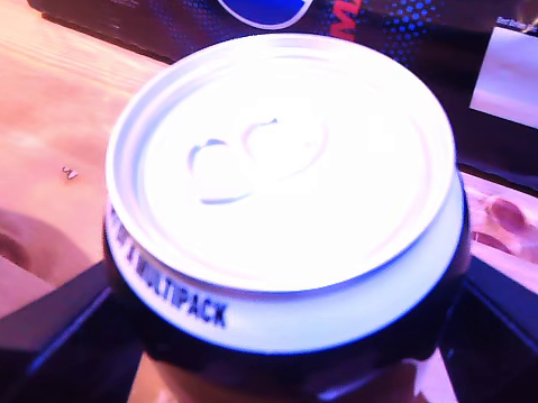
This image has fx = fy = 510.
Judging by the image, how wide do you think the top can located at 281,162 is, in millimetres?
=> 53 millimetres
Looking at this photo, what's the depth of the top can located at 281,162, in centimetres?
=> 7.9 centimetres
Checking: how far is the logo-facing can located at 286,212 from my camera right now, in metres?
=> 0.072 metres
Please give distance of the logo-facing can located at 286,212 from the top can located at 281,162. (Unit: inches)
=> 0.4 inches
